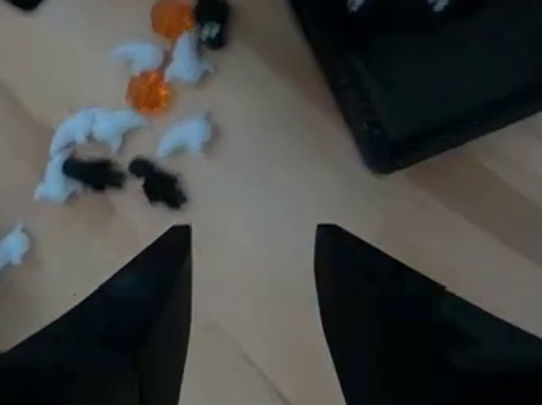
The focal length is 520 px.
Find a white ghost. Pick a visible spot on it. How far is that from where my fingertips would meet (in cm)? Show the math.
Where the fingertips would meet: pixel (254, 240), depth ~ 10.9 cm
White ghost: pixel (190, 133), depth ~ 26.6 cm
Ahead = object depth - fingertip depth = 26.6 - 10.9 = 15.7 cm
Right of the fingertips ~ -1.7 cm
Down from the fingertips ~ -2.8 cm
Total distance = sqrt(ahead**2 + right**2 + down**2) = sqrt(15.7**2 + (-1.7)**2 + (-2.8)**2) = 16.0 cm
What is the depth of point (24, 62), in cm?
31.7
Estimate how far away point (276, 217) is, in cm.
25.1
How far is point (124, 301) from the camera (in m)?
0.070
